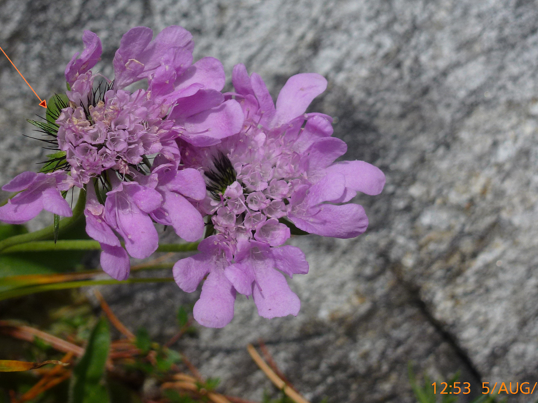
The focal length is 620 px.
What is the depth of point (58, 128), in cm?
7.1
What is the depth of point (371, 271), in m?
0.118
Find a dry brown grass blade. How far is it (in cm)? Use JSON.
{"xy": [40, 335], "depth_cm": 12.5}
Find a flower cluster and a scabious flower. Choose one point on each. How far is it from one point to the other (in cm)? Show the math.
Flower cluster: at (196, 170), depth ≈ 7.1 cm
Scabious flower: at (269, 199), depth ≈ 7.4 cm
Difference across the image ≈ 0.9 cm
Depth difference = 7.4 − 7.1 = 0.3 cm
Distance = √(difference across the image² + depth difference²) = √(0.9² + 0.3²) = 0.9 cm
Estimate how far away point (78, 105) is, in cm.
7.0
